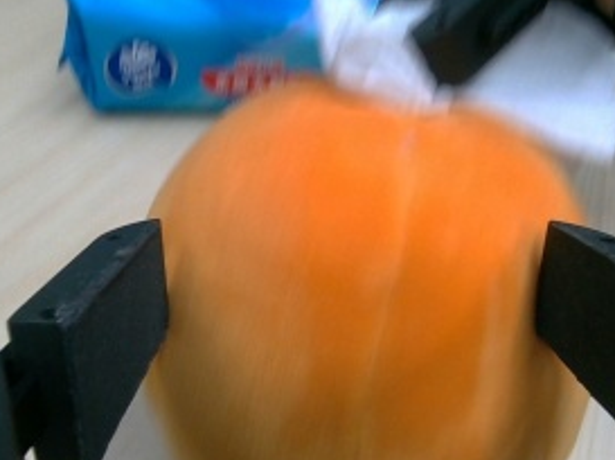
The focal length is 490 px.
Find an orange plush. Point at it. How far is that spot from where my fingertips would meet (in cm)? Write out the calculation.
Where the fingertips would meet: pixel (350, 247), depth ≈ 11.4 cm
Orange plush: pixel (357, 366), depth ≈ 9.4 cm
Ahead = object depth − fingertip depth = 9.4 − 11.4 = -2.0 cm
Right of the fingertips ≈ 0.0 cm
Down from the fingertips ≈ 2.2 cm
Distance = √(ahead² + right² + down²) = √((-2.0)² + 0.0² + 2.2²) = 3.0 cm
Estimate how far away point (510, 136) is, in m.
0.128
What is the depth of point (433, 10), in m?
0.123
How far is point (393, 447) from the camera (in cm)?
9.5
